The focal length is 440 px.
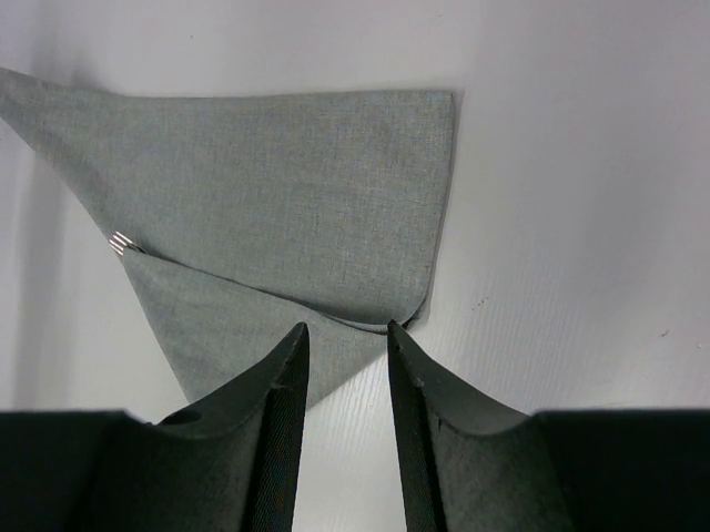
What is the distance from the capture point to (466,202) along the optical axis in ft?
0.960

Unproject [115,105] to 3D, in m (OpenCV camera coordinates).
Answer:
(-0.244, -0.166, 0.442)

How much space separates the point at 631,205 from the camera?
251mm

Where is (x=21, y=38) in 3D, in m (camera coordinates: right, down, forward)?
(-0.393, -0.271, 0.510)

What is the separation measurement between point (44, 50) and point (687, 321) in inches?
25.91

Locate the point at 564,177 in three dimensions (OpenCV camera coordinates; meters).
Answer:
(0.130, -0.055, 0.265)

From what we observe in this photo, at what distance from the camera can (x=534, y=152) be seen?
27.2 cm

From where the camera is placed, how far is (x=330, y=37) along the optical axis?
0.331 meters

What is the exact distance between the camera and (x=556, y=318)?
10.69 inches

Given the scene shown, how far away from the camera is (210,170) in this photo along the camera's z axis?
15.35 inches

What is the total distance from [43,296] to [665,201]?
2.017 ft

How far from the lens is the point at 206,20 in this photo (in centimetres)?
38.5

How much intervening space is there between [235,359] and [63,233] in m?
0.277

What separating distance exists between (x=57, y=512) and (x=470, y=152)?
0.292 metres

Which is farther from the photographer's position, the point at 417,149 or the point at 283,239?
the point at 283,239

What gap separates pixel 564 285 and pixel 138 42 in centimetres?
44.4

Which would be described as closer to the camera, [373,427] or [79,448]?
[79,448]

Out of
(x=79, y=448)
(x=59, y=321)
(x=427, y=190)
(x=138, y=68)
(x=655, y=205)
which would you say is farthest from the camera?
(x=59, y=321)

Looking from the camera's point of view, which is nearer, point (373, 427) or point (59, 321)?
point (373, 427)

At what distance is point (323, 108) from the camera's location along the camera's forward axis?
0.337m

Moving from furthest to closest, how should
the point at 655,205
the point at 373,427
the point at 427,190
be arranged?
the point at 373,427, the point at 427,190, the point at 655,205

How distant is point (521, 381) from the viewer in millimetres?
282

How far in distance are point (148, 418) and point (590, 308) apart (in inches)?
16.53
